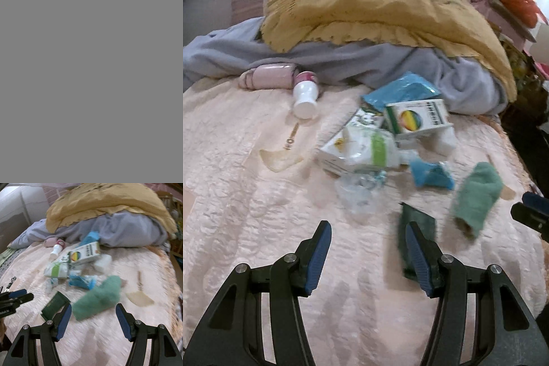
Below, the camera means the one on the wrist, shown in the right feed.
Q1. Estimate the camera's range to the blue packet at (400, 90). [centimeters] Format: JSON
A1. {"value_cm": 26.7}

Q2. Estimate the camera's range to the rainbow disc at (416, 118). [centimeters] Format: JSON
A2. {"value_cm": 23.3}

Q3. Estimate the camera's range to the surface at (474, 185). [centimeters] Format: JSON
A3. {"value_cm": 19.6}

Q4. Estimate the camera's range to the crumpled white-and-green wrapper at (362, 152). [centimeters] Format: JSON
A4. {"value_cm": 18.6}

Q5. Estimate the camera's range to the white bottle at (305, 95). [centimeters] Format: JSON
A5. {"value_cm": 25.6}

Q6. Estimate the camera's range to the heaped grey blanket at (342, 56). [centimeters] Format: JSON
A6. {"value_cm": 27.4}

